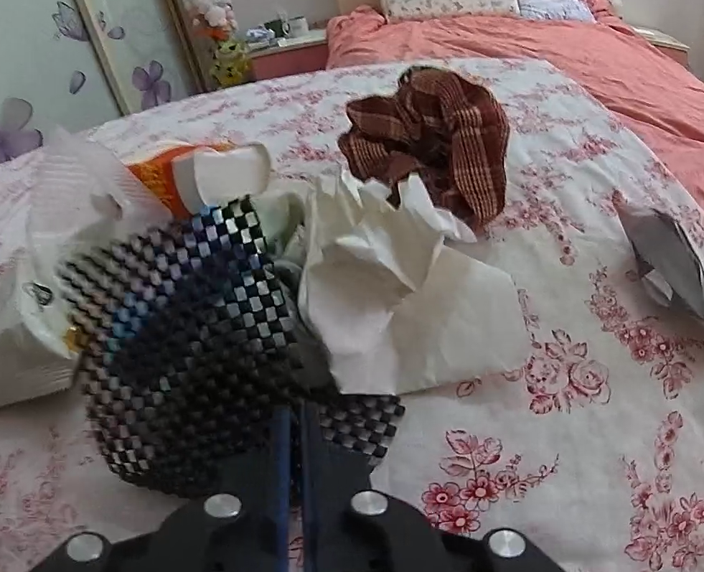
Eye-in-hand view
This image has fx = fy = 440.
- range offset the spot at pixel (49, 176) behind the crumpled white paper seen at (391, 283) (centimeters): 4.7
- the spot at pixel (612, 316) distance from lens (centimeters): 16.7
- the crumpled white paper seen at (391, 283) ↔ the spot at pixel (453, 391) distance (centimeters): 4.6
